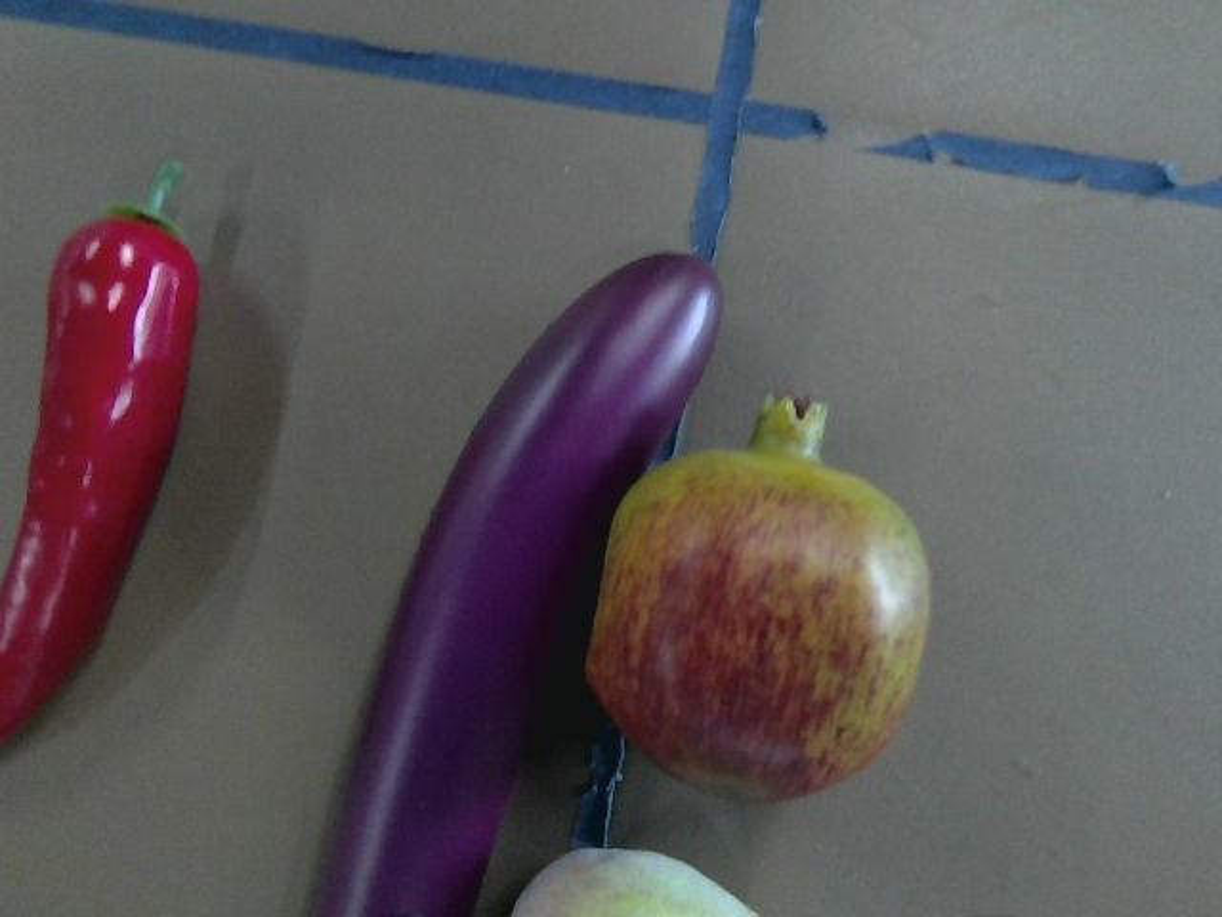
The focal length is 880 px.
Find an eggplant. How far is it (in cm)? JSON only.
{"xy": [583, 411], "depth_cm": 20.8}
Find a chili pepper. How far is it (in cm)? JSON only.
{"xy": [125, 277], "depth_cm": 22.4}
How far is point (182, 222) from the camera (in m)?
0.26
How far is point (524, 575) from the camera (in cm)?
20.4
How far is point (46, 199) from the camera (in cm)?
25.8
